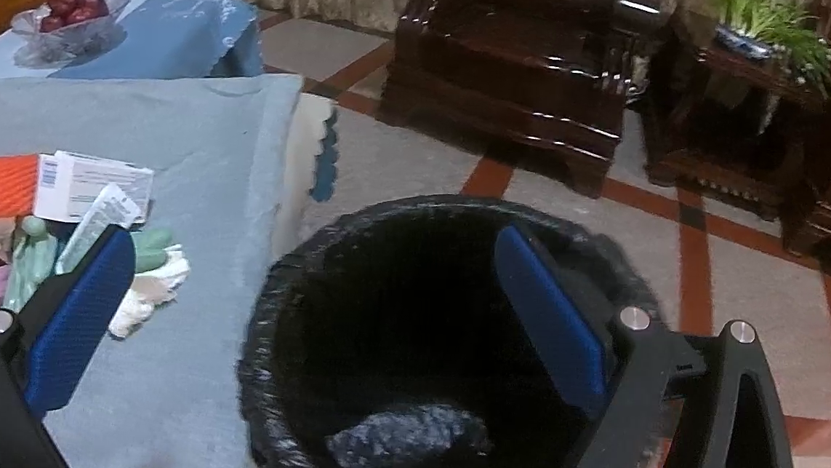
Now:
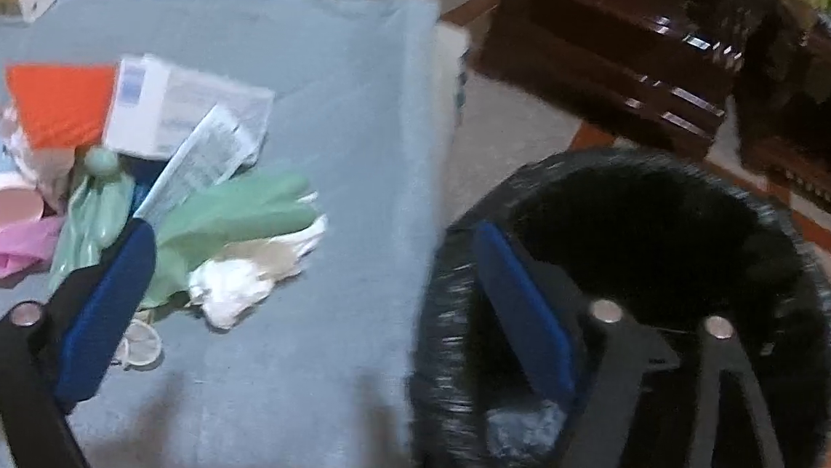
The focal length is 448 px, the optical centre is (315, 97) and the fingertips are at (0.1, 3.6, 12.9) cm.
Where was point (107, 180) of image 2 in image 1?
[38, 238]
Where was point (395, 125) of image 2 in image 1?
[244, 190]
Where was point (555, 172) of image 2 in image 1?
[364, 220]
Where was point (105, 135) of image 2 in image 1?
[34, 207]
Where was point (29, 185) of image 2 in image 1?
out of view
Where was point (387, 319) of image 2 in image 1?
[226, 328]
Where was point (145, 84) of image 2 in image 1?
[58, 173]
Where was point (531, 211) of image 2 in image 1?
[346, 251]
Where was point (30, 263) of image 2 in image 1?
out of view
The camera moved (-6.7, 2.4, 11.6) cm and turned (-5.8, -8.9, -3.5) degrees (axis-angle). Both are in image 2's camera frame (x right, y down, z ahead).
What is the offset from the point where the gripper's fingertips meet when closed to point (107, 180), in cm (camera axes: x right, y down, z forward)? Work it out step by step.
Match in image 1: (38, 238)
Lens distortion: too large to triangulate
Depth by eye: about 24.7 cm
Right of the camera: about -12.6 cm
Down from the camera: about 5.0 cm
From the fingertips = (right, down, depth) - fingertips = (-12.6, 5.0, 24.7) - (0.1, 3.6, 12.9) = (-12.7, 1.4, 11.8) cm
Would closing now pinch that exact spot? no
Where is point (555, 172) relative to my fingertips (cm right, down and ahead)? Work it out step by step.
Match in image 1: (364, 220)
Lens distortion: too large to triangulate
Depth by eye: about 28.1 cm
Right of the camera: about 17.0 cm
Down from the camera: about 5.2 cm
From the fingertips = (right, down, depth) - fingertips = (17.0, 5.2, 28.1) - (0.1, 3.6, 12.9) = (16.9, 1.6, 15.2) cm
Would closing now pinch that exact spot? no
